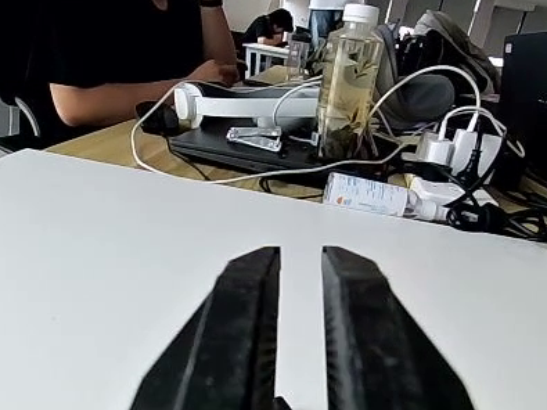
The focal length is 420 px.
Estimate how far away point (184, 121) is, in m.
0.63
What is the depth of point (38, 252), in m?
0.29
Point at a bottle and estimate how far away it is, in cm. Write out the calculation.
Pixel: (355, 47)
Opposite edges: (323, 78), (373, 86)
Size in the image = √((373 − 323)² + (86 − 78)²) = 51 px
True size ≈ 6.3 cm
Depth = focal length × true size ÷ size in the image = 420 × 6.3 ÷ 51 = 51.9 cm
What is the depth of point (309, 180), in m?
0.53
